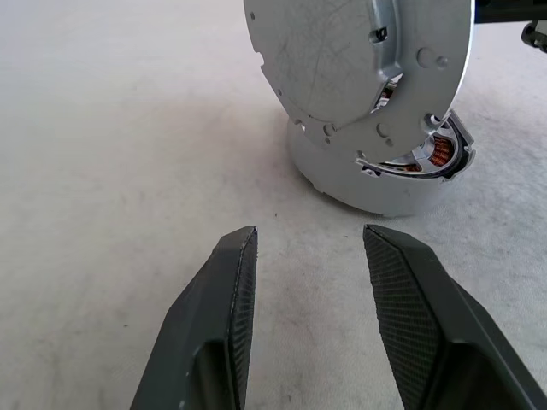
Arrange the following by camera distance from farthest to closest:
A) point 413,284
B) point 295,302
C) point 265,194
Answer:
point 265,194
point 295,302
point 413,284

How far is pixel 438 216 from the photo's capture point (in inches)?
6.11

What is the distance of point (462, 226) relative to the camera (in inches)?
6.04

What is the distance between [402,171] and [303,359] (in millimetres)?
81

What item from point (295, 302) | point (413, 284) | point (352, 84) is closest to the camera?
point (413, 284)

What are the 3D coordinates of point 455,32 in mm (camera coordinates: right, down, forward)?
(40, -39, 74)

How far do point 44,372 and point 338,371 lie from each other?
8.9cm

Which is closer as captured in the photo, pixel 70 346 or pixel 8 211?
pixel 70 346

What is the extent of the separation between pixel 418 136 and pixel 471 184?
10.4 cm

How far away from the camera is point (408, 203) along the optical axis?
0.468ft

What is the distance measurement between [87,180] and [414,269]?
0.454 ft

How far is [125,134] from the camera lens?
0.17m

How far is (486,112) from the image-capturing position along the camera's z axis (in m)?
0.23

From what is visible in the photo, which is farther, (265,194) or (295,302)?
(265,194)

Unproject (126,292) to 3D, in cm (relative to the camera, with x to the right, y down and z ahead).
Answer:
(-5.1, 3.0, 11.8)

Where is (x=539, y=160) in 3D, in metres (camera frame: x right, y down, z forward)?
(0.159, -0.029, 0.197)

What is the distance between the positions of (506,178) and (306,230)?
0.12 metres

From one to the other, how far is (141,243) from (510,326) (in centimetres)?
14.2

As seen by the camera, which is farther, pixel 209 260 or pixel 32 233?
pixel 32 233

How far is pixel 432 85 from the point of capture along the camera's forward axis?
83mm

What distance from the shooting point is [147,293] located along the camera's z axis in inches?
4.67

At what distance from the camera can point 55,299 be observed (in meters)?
0.11

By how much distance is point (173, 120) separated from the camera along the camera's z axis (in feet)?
0.61
